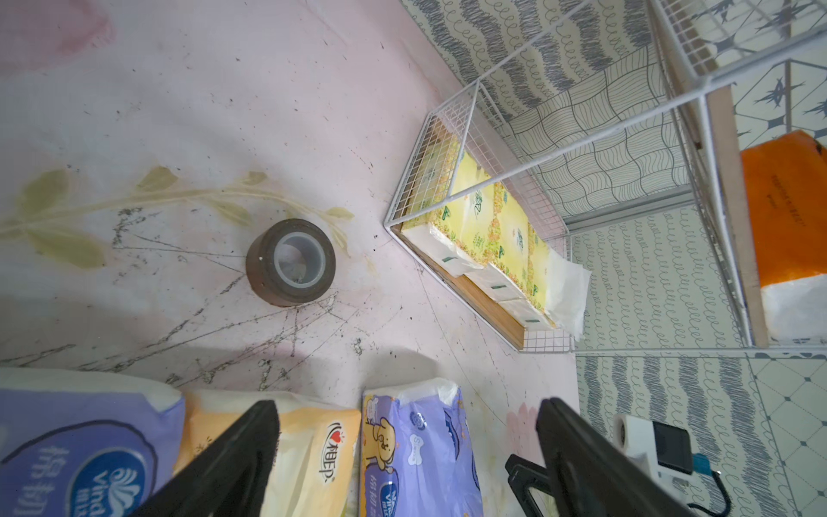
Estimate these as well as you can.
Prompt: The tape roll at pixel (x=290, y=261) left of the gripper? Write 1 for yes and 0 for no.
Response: 1

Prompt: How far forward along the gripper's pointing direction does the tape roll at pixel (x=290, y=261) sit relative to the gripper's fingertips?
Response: 11.6 centimetres.

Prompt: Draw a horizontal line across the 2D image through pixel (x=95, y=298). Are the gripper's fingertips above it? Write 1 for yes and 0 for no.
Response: 0.

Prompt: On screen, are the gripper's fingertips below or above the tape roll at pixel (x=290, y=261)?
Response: Below.

